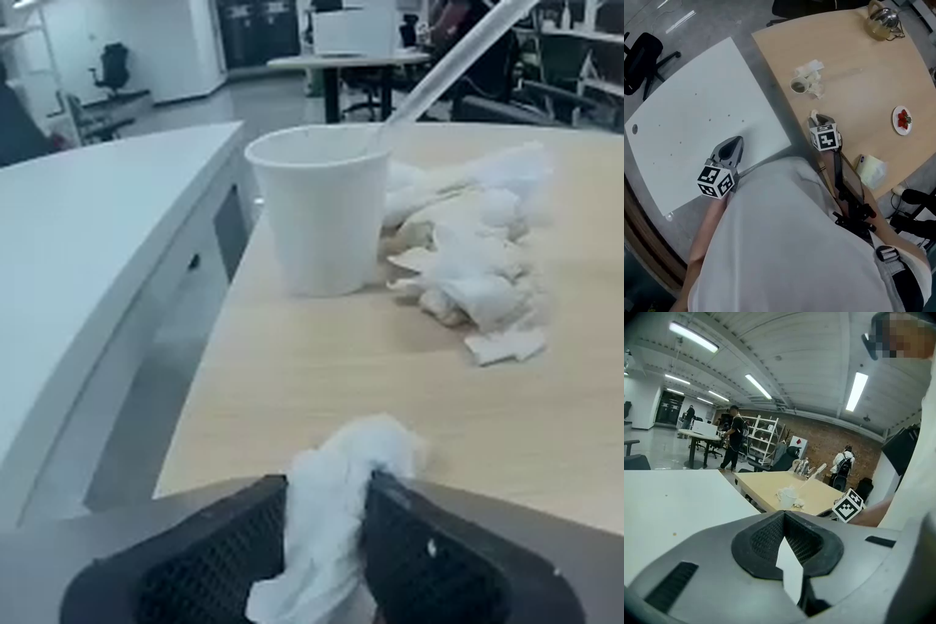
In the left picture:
Could you estimate how far the spot at pixel x=37, y=341 is from the camera?
(A) 7 inches (B) 3 inches

(A) 7 inches

Could you estimate how far the small white tissue at x=334, y=536 is from the camera?
(A) 34 inches (B) 8 inches (C) 4 inches (D) 17 inches

(C) 4 inches

Could you estimate how far the white cup at x=322, y=209 is from the camera?
(A) 12 inches (B) 3 inches (C) 24 inches (D) 6 inches

(D) 6 inches

Could you estimate how far the spot at pixel x=67, y=101 is from the camera?
(A) 113 inches (B) 36 inches (C) 52 inches (D) 77 inches

(A) 113 inches

Could you estimate how far the spot at pixel x=334, y=231 is from the camera?
(A) 10 inches (B) 6 inches (C) 4 inches

(B) 6 inches

